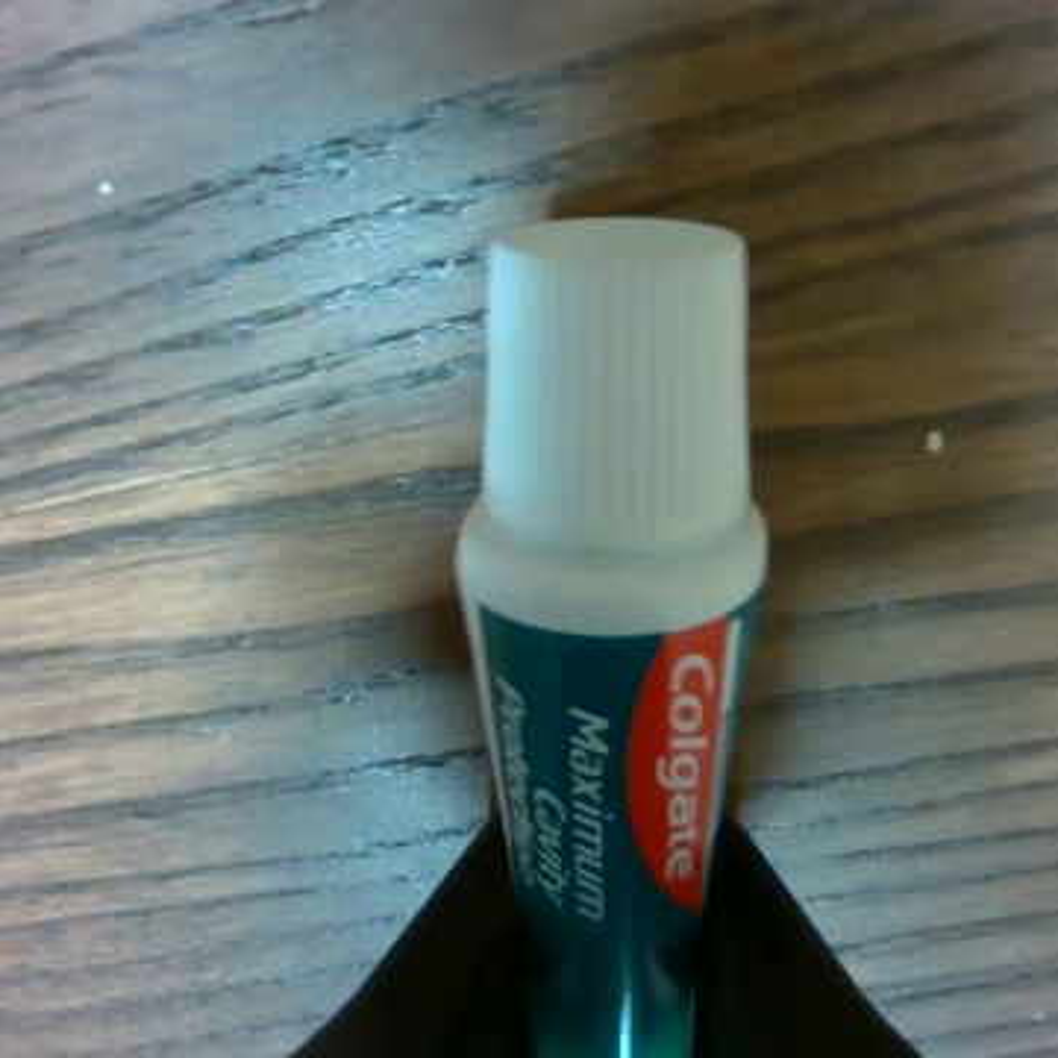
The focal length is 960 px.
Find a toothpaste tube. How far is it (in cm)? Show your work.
Pixel: (612, 542)
Opposite edges: (471, 639), (747, 639)
Span in the image = 747 - 471 = 276 px
Actual span ~ 1.9 cm
Distance = focal length * actual span / span in the image = 960 * 1.9 / 276 = 6.6 cm
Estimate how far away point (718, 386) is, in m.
0.062
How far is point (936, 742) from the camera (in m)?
0.089
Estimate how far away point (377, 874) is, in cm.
9.5
